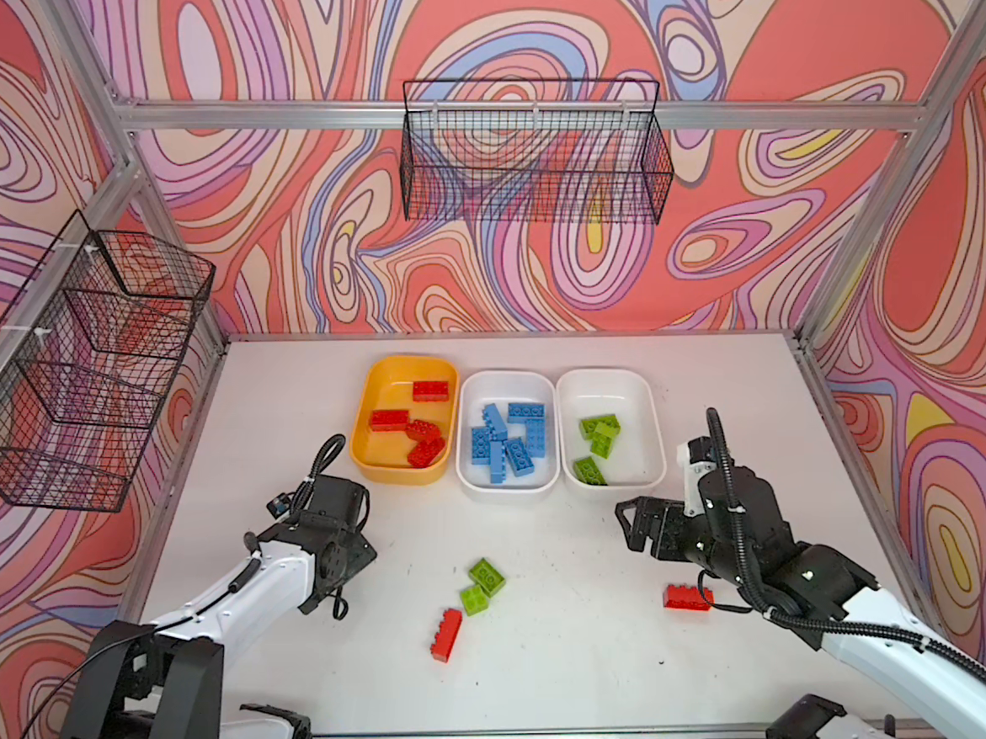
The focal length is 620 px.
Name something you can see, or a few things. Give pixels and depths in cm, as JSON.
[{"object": "blue lego mid right", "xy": [516, 412], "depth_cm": 108.8}, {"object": "red lego", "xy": [447, 630], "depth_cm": 84.2}, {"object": "blue lego upper pair", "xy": [495, 422], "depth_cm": 107.8}, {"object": "blue lego left cluster", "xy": [480, 439], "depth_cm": 105.0}, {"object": "red lego centre upright", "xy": [420, 391], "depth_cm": 111.9}, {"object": "extra blue lego in bin", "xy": [537, 430], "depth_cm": 107.8}]
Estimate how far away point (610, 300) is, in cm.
123.8
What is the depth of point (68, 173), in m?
0.844
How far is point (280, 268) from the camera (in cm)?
116.5
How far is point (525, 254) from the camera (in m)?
1.157
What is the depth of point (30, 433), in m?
0.725
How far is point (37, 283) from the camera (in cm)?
77.0
